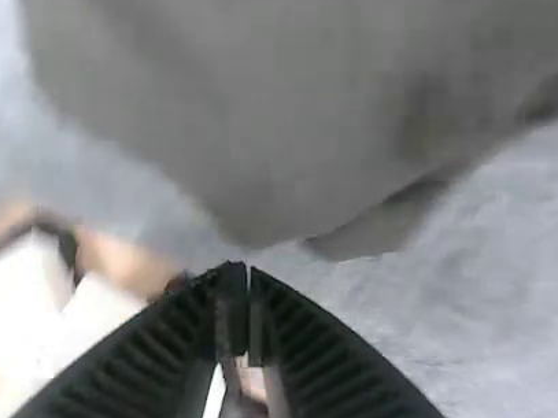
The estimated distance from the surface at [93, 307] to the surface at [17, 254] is 31 mm.
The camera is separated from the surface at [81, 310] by 217 mm.
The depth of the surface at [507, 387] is 222 mm.
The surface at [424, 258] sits 196 mm from the camera.
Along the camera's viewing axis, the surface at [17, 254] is 209 mm out.
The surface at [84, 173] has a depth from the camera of 199 mm.
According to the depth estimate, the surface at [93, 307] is 218 mm from the camera.
